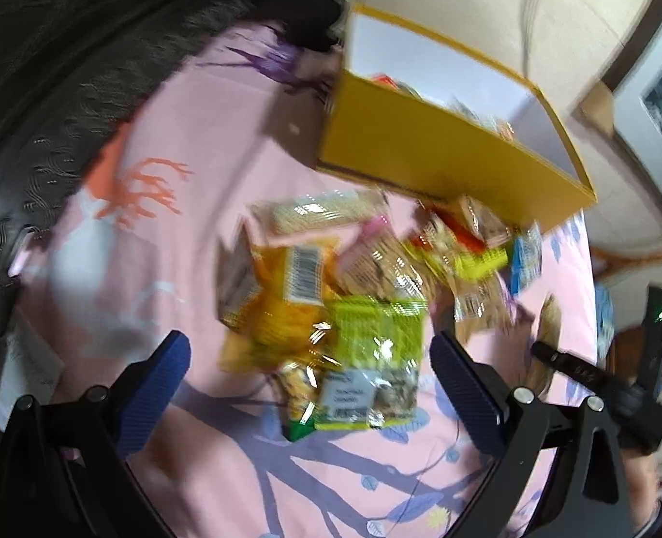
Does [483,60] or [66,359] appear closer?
[66,359]

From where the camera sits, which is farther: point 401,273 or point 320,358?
point 401,273

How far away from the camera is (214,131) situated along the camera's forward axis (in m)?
0.283

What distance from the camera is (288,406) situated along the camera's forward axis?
0.208m

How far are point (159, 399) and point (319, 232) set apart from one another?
207 mm

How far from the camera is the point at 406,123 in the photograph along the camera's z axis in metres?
0.218

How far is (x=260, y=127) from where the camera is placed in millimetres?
299

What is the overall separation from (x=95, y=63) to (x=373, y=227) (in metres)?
0.312

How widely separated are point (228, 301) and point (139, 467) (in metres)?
0.158

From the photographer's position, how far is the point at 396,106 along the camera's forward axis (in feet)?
0.669

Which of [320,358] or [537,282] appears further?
[537,282]

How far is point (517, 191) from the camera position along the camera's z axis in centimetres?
26.4

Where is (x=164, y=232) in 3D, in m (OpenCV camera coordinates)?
(-0.136, -0.028, 0.215)

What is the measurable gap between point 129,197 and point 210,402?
0.186 m

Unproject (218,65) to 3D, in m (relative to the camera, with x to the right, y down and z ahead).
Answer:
(-0.157, -0.290, 0.330)

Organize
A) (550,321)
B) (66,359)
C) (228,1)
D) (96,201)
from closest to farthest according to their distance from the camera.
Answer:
1. (66,359)
2. (96,201)
3. (550,321)
4. (228,1)

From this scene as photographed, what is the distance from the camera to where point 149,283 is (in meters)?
0.197

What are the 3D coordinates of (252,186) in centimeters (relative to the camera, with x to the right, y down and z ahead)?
(-7.4, -7.7, 26.7)

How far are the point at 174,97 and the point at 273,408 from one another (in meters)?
0.353

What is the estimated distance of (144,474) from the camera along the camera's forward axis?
0.153 m

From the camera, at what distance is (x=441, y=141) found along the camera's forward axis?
227mm

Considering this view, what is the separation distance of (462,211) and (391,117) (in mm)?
113

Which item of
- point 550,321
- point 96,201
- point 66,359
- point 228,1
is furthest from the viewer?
point 228,1
